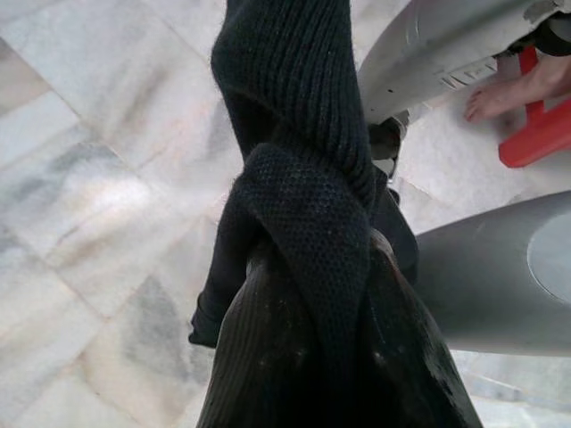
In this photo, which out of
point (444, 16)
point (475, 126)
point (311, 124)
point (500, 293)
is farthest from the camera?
point (475, 126)

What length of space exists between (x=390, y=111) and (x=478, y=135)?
620 mm

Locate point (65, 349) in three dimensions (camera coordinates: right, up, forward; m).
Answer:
(-0.472, -0.286, 0.748)

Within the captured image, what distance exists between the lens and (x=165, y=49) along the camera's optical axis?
90.9 cm

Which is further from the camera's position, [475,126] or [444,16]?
[475,126]

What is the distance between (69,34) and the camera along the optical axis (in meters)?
0.903

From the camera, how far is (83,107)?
862mm

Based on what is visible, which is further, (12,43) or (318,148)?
(12,43)

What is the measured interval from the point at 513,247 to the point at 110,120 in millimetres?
895

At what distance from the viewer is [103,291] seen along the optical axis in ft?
2.546

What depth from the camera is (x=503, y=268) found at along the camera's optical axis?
0.207m

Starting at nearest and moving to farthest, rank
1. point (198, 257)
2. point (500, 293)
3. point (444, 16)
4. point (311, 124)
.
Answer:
point (311, 124)
point (500, 293)
point (444, 16)
point (198, 257)

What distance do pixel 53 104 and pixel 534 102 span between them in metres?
1.152

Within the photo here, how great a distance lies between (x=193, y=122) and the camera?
2.861ft

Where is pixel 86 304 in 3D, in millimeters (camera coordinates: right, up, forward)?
(-439, -197, 768)

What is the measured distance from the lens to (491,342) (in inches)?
8.91

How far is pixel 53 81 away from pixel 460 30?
3.084ft

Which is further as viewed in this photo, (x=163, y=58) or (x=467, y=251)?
(x=163, y=58)

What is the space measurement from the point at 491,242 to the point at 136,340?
748 millimetres

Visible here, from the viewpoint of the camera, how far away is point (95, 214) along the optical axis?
2.653 feet

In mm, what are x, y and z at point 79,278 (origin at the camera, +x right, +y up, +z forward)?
(-458, -143, 778)

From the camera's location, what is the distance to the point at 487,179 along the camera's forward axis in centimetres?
90.8
